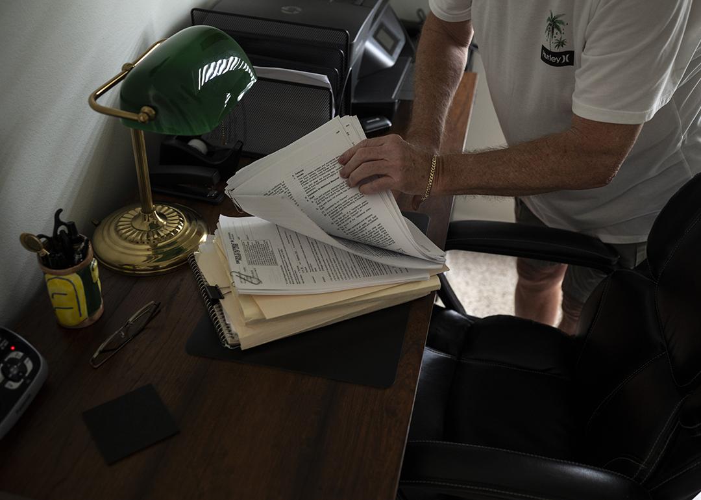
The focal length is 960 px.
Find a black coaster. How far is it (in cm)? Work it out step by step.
Location: (130, 423)
Endpoints: (92, 436), (168, 411)
Size in the image = √((168 - 92)² + (436 - 411)²) = 80 px
Real size ≈ 11.6 cm
Distance from the camera = focal length × real size / size in the image = 960 × 11.6 / 80 = 139.2 cm
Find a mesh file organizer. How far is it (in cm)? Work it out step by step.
Location: (282, 98)
Endpoints: (276, 150), (286, 23)
Size in the image = √((286 - 276)² + (150 - 23)²) = 127 px
Real size ≈ 25.1 cm
Distance from the camera = focal length × real size / size in the image = 960 × 25.1 / 127 = 189.7 cm
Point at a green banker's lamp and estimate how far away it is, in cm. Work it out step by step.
Location: (168, 108)
Endpoints: (132, 274), (200, 26)
Size in the image = √((200 - 132)² + (274 - 26)²) = 257 px
Real size ≈ 40.4 cm
Distance from the camera = focal length × real size / size in the image = 960 × 40.4 / 257 = 150.9 cm
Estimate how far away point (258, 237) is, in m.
1.61
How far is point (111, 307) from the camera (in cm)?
154.7
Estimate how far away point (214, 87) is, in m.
1.48
